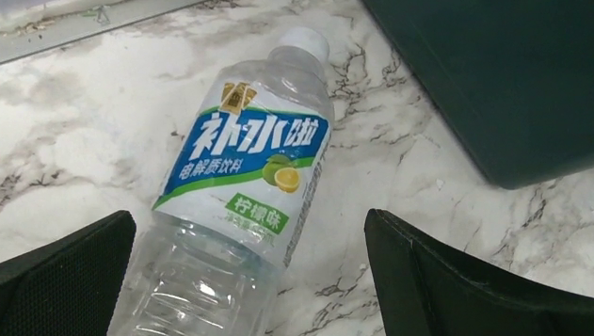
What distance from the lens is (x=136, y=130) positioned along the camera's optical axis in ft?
0.742

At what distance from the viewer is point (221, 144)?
16.3cm

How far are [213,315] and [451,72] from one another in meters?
0.201

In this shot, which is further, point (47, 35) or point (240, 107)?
point (47, 35)

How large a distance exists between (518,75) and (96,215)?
0.234 metres

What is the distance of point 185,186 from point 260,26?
158 millimetres

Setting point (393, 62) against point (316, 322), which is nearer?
point (316, 322)

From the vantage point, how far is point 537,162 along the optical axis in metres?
0.242

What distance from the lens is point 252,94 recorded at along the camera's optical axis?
0.176m

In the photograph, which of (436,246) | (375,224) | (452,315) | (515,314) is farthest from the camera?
(375,224)

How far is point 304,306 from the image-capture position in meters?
0.218

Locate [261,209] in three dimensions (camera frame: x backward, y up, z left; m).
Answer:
(-0.159, -0.016, 0.014)

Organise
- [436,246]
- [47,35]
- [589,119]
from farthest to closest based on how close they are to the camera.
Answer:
[47,35], [589,119], [436,246]

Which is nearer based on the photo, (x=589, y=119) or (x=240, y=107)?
(x=240, y=107)

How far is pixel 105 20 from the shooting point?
0.245 meters

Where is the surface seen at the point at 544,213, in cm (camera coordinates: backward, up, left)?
(-28.6, -3.1, -16.7)

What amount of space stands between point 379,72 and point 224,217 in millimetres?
182

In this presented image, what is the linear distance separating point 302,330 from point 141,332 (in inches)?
3.19

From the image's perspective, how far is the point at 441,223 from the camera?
261 millimetres

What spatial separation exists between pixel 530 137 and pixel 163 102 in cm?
21.1

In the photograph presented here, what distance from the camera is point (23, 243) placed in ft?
0.623

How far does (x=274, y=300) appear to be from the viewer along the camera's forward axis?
21.5cm

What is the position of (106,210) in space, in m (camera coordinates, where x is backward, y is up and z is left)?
(-0.207, -0.022, 0.100)
